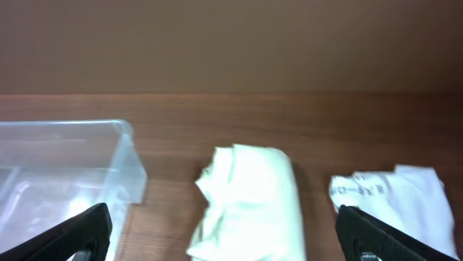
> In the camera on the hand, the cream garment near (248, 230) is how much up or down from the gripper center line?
183 millimeters down.
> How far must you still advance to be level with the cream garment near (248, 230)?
~158 millimeters.
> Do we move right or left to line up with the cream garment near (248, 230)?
Right.
